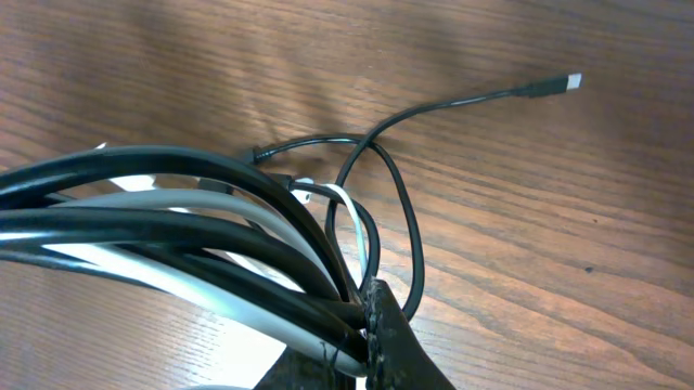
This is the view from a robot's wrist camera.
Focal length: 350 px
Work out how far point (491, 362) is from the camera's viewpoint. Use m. 0.205 m
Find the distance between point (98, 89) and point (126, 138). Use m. 0.042 m
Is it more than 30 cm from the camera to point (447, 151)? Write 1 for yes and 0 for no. 0
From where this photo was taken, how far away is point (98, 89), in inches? 9.6 in
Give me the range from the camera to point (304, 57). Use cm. 22.4 cm
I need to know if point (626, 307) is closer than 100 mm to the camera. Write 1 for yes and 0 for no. 0
